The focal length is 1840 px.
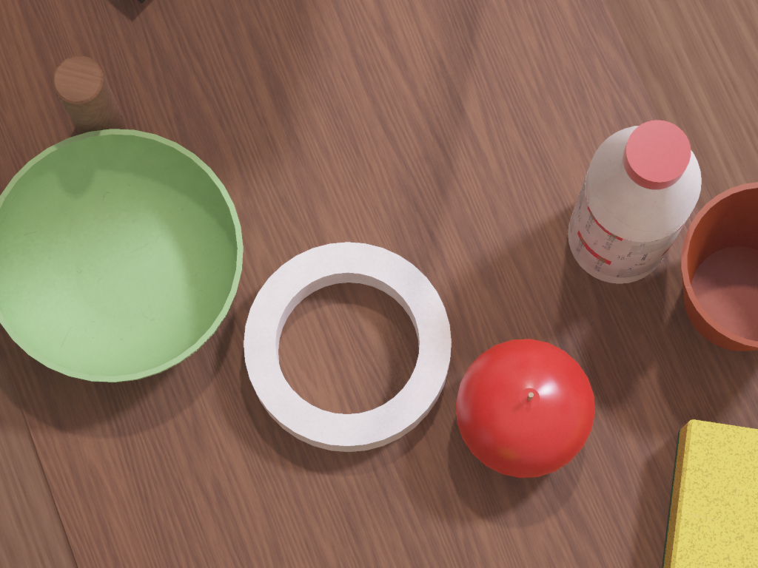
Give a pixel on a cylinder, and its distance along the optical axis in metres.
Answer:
(86,95), 0.942 metres

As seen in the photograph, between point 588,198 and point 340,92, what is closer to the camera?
point 588,198

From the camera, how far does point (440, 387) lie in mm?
964

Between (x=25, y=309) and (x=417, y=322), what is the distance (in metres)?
0.208

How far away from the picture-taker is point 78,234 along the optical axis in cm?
100.4

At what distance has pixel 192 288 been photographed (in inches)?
39.19

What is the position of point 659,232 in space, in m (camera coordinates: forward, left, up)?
(0.893, -0.136, 0.025)

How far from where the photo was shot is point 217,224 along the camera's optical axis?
0.987m

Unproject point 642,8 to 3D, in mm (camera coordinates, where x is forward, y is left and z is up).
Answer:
(1037, -148, 155)

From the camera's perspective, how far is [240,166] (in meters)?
1.016

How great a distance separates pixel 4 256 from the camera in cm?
97.8

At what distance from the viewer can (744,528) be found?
934 mm

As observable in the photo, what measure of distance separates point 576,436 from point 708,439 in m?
0.071

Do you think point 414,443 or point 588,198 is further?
point 414,443

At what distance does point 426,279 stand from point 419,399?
0.065 m

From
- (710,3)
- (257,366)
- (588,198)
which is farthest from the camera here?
(710,3)

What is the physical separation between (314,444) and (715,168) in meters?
0.268

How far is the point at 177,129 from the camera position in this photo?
1021 millimetres
